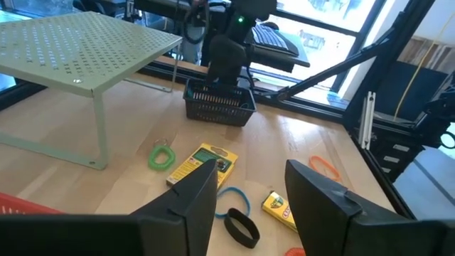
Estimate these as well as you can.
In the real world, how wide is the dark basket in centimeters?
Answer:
approx. 15.4 cm
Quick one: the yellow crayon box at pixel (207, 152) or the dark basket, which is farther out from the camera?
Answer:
the dark basket
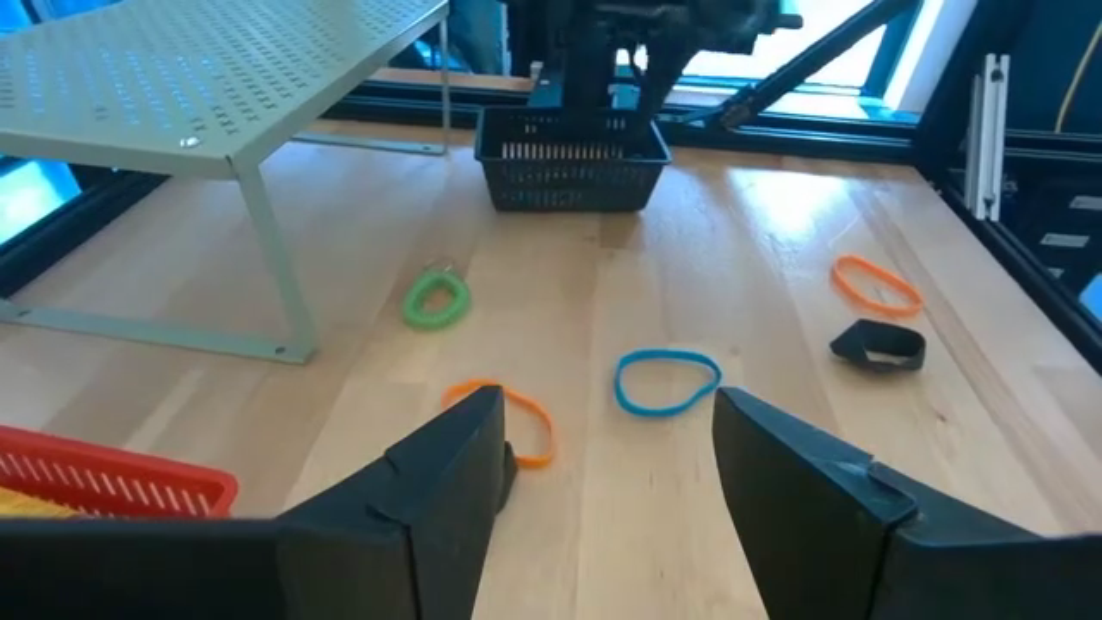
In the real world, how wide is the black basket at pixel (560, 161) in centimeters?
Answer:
approx. 15.3 cm
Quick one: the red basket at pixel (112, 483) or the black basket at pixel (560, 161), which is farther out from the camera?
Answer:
the black basket
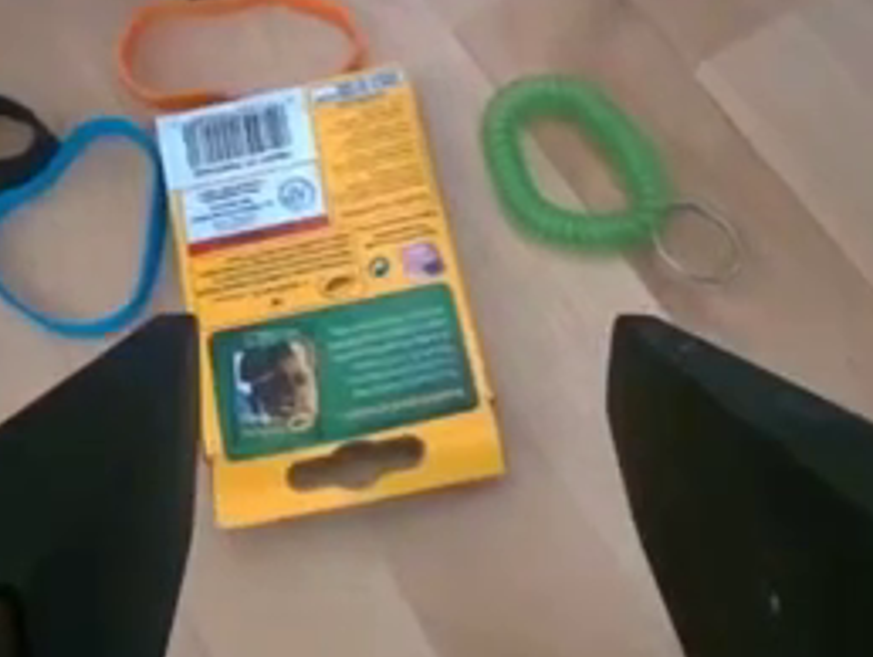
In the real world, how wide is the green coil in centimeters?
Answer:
approx. 4.5 cm
